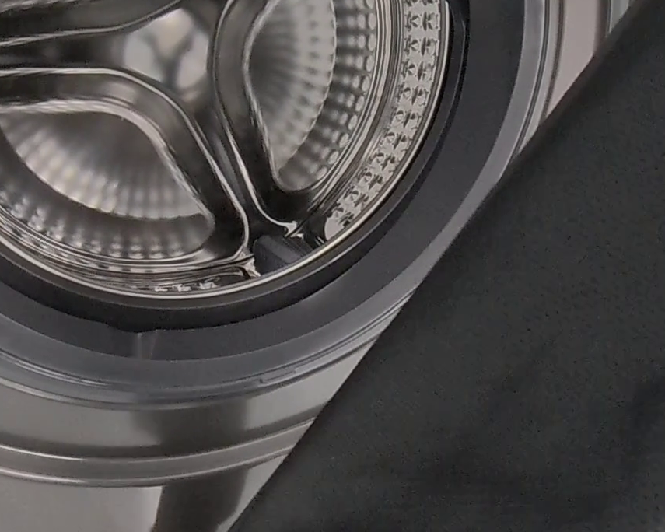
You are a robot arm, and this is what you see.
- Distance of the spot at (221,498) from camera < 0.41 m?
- yes
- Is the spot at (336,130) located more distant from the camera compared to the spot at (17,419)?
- yes
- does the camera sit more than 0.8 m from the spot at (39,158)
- no
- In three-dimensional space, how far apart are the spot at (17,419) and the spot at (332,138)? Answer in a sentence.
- The segment joining the spot at (17,419) and the spot at (332,138) has a length of 0.445 m.
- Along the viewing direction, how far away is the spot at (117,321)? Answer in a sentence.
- The distance between the lens and the spot at (117,321) is 0.219 m.
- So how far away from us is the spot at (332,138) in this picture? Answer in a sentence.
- From the lens, the spot at (332,138) is about 0.507 m away.
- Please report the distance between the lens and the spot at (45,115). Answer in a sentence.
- In this image, the depth of the spot at (45,115) is roughly 0.350 m.
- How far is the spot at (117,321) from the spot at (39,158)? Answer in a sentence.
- The straight-line distance between the spot at (117,321) and the spot at (39,158) is 0.270 m.
